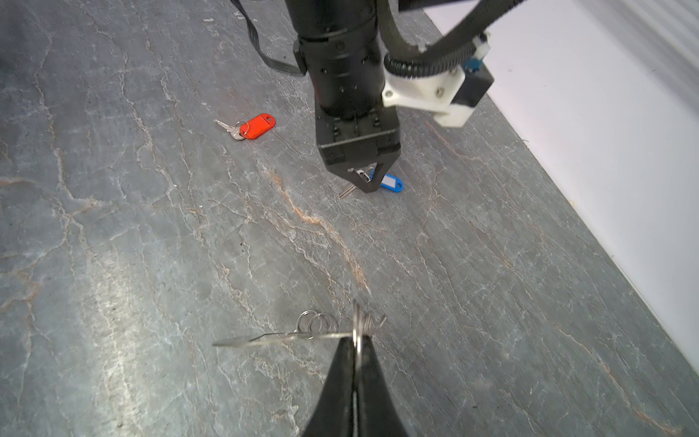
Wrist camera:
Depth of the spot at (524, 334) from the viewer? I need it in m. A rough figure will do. I'd estimate 0.29 metres.
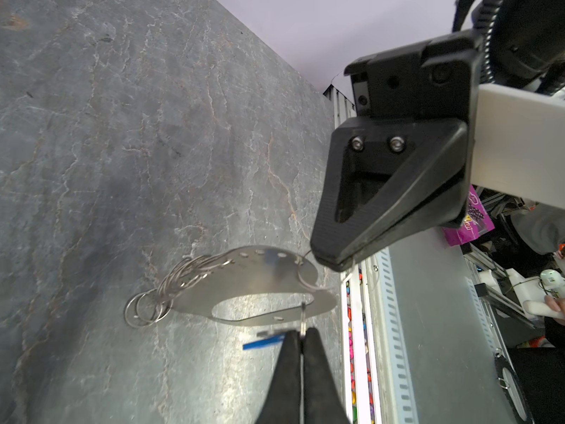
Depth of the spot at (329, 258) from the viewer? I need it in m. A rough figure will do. I'd estimate 0.10 metres.
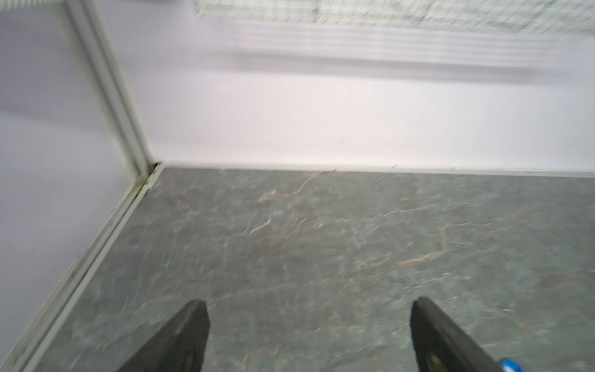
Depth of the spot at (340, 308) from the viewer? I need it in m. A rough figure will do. I'd estimate 0.30 metres.
